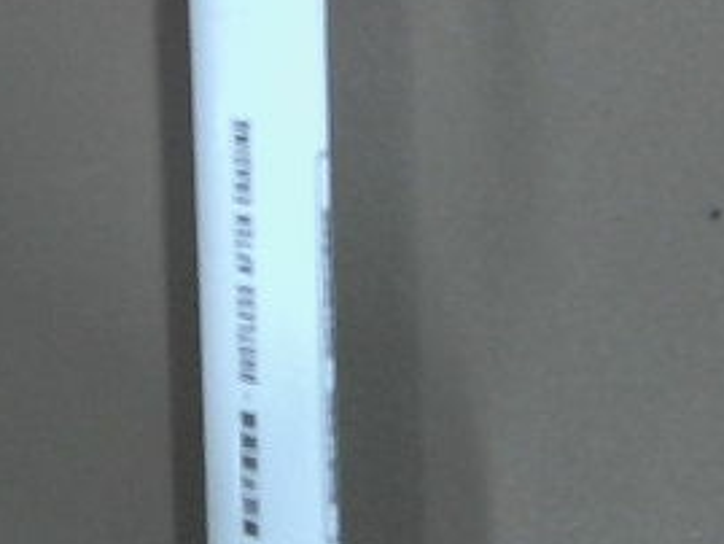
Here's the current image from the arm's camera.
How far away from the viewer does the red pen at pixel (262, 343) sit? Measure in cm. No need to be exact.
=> roughly 14 cm
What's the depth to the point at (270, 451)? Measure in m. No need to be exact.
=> roughly 0.15 m
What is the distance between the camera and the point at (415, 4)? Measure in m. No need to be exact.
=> roughly 0.16 m
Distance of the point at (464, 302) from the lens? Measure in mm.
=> roughly 160 mm
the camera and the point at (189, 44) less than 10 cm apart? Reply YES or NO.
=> NO
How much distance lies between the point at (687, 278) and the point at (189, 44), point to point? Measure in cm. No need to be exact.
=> roughly 7 cm
